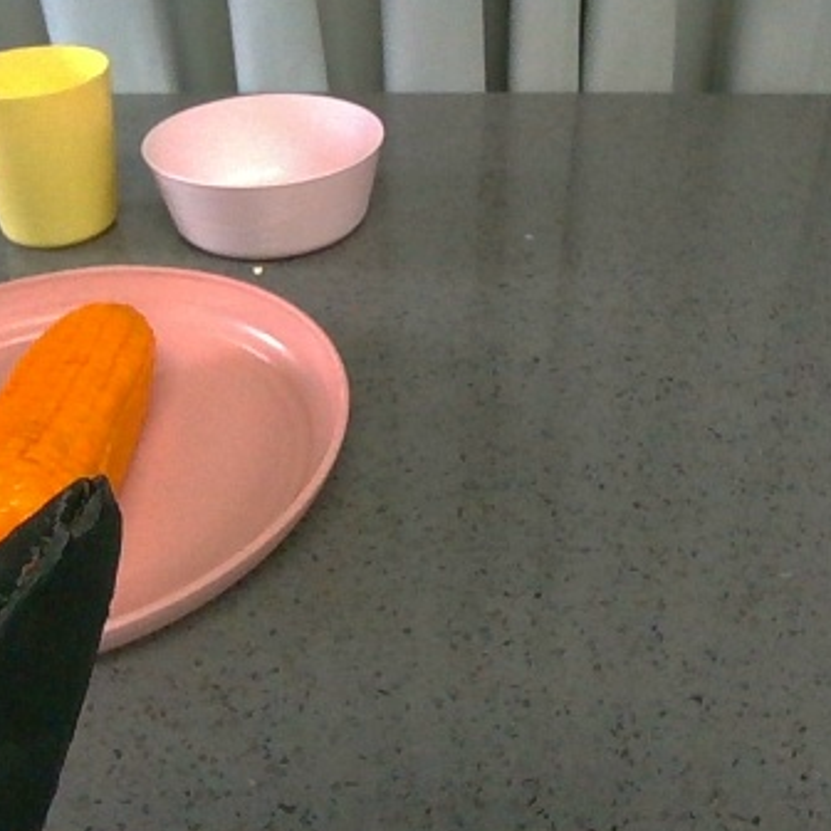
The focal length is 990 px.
Question for the scene: gripper goes 70 mm ahead in its facing direction — is the corn at pixel <45, 426> still beyond it? Answer yes or no.
=> yes
left shift needed to align gripper with the corn at pixel <45, 426>? Answer yes or no.
=> yes
